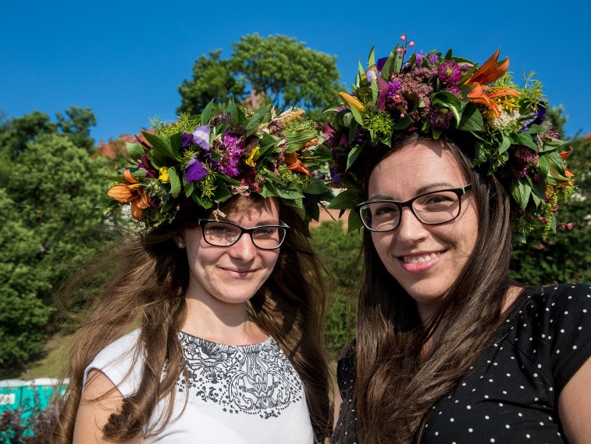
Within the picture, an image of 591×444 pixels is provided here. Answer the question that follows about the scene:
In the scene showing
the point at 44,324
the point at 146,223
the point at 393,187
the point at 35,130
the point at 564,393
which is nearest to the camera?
the point at 564,393

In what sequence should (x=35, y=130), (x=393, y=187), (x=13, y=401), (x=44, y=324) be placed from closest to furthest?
(x=393, y=187) < (x=13, y=401) < (x=44, y=324) < (x=35, y=130)

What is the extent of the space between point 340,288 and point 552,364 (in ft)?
22.4

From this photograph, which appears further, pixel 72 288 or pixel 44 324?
pixel 44 324

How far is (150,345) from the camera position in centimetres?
224

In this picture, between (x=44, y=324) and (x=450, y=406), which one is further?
(x=44, y=324)

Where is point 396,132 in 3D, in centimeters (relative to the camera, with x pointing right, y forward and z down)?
(43, 213, -38)

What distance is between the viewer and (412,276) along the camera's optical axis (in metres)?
2.08

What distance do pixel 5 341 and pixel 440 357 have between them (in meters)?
10.4

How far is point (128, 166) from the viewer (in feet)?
8.27

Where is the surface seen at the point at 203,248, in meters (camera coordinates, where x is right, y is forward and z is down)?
(-0.44, 2.38, 0.13)

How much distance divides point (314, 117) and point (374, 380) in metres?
1.40

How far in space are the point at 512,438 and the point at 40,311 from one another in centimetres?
1055

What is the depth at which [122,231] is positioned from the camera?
3.03 meters

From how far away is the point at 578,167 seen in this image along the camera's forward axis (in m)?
9.09

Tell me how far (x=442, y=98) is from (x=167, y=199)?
130 centimetres

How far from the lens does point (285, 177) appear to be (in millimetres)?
2505

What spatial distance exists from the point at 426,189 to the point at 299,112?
96 centimetres

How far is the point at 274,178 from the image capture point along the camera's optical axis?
2448 millimetres

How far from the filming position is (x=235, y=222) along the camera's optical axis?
2.39 m

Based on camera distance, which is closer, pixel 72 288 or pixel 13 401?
pixel 72 288

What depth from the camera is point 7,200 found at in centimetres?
1044

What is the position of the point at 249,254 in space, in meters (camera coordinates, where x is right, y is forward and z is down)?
(-0.22, 2.34, 0.15)
